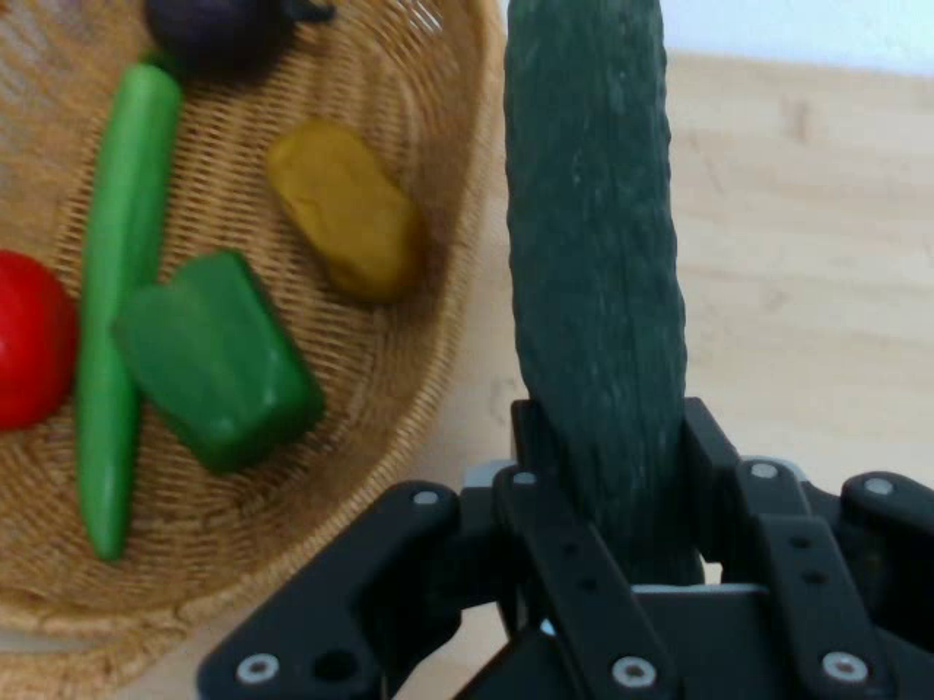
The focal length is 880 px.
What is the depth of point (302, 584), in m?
0.121
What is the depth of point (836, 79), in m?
0.440
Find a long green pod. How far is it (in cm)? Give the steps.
Location: (126, 264)
Endpoints: (86, 530), (147, 62)
Apparent size = √((147 − 86)² + (530 − 62)²) = 472 px
Physical size ≈ 22.7 cm
Distance from the camera = focal length × physical size ÷ apparent size = 880 × 22.7 ÷ 472 = 42.3 cm
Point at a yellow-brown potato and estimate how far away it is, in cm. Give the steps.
Location: (352, 212)
Endpoints: (295, 126), (408, 292)
Apparent size = √((408 − 295)² + (292 − 126)²) = 201 px
Physical size ≈ 9.0 cm
Distance from the camera = focal length × physical size ÷ apparent size = 880 × 9.0 ÷ 201 = 39.4 cm
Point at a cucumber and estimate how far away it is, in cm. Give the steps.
Location: (590, 264)
Endpoints: (513, 296), (678, 284)
Apparent size = √((678 − 513)² + (296 − 284)²) = 165 px
Physical size ≈ 3.4 cm
Distance from the camera = focal length × physical size ÷ apparent size = 880 × 3.4 ÷ 165 = 18.1 cm
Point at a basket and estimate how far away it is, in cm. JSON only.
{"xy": [453, 292], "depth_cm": 33.6}
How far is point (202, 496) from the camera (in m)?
0.392
